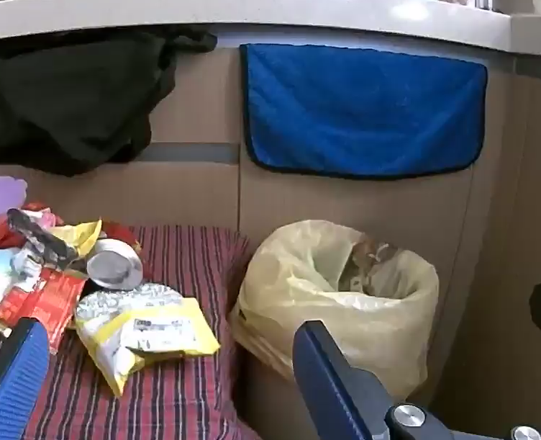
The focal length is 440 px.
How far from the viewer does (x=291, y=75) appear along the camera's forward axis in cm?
54.4

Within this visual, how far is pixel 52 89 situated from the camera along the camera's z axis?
49.2 centimetres

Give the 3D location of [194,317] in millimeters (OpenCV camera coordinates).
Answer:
(-62, 82, 361)

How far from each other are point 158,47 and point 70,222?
0.287m

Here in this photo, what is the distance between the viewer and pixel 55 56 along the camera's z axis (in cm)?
49.2

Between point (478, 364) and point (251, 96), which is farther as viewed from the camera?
point (478, 364)

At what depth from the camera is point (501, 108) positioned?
59.9 cm

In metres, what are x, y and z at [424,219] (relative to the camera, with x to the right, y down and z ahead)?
(0.238, 0.000, 0.650)

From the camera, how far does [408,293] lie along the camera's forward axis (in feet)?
1.641

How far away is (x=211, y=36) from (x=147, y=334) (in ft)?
1.213

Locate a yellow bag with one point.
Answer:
(341,290)

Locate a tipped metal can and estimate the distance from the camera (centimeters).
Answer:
(116, 265), 40.7 centimeters

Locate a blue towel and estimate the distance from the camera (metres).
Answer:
(362, 110), 0.567 metres

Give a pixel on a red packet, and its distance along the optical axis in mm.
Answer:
(42,301), 365 mm

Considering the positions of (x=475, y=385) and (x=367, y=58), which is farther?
(x=475, y=385)

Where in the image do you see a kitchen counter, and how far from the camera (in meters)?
[96, 16], 0.476 meters

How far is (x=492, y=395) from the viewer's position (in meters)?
0.610

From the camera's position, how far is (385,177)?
0.606 metres

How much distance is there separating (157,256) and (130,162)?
13.9 centimetres

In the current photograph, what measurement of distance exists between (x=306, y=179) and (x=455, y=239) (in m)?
0.274

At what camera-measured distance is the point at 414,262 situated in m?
0.539
